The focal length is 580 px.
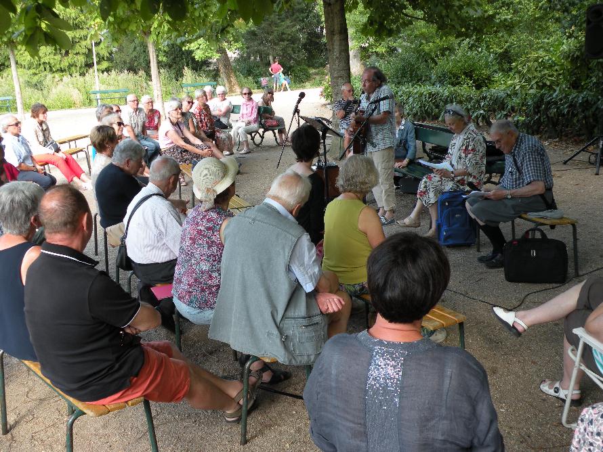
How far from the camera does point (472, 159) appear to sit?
5.72m

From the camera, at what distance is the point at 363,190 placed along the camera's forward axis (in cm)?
376

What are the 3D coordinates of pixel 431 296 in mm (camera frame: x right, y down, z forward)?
(382, 206, 1713)

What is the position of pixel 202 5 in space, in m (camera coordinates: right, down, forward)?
(-1.34, -2.99, 7.88)

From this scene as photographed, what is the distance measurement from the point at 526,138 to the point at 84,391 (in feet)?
13.0

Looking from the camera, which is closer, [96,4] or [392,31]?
[96,4]

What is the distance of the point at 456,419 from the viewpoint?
1.62 m

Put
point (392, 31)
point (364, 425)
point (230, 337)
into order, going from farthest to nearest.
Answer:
point (392, 31), point (230, 337), point (364, 425)

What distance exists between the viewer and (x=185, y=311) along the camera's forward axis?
136 inches

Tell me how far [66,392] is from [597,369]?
2491 millimetres

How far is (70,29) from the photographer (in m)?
3.29

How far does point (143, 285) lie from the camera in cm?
431

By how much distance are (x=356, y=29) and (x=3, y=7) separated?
1640 centimetres

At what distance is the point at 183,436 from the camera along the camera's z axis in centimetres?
319

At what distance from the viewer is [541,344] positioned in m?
3.84

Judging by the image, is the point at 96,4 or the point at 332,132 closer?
the point at 96,4

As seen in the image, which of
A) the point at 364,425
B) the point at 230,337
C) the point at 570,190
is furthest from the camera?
the point at 570,190

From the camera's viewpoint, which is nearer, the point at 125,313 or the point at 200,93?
the point at 125,313

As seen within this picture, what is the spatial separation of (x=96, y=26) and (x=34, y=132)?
2.01 meters

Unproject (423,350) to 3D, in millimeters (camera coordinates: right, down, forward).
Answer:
(344, 350, 1637)

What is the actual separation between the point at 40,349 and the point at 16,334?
0.45 meters

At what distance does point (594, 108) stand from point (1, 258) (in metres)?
10.4

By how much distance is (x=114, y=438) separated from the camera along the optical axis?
3213 mm
